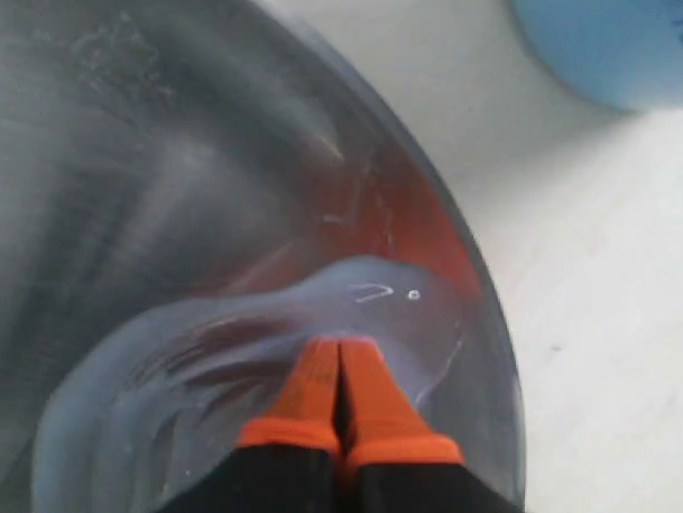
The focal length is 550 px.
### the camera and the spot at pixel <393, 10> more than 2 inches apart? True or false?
true

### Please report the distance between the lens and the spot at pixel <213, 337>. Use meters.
It's about 0.111 meters away.

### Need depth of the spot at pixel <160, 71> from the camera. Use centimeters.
9.4 centimeters or so.

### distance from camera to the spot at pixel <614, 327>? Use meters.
Its depth is about 0.152 meters.

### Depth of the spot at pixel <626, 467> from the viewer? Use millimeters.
About 168 millimeters.

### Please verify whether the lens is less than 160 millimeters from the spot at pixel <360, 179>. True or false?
true

